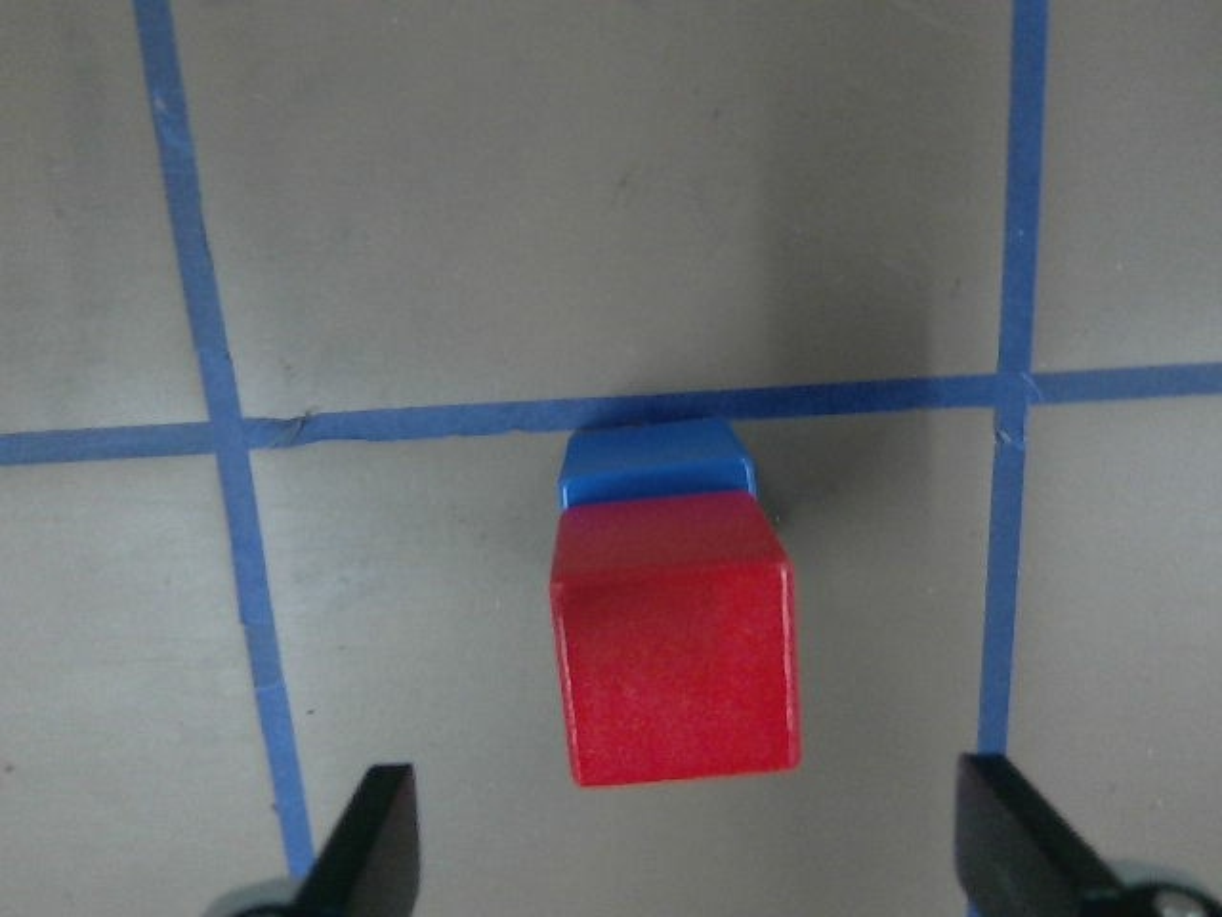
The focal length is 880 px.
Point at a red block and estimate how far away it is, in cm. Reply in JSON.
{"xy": [673, 587], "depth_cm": 17.9}
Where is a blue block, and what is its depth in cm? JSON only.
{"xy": [690, 457], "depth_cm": 22.6}
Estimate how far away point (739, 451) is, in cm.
22.6
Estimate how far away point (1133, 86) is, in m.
0.25
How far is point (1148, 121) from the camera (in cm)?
24.8
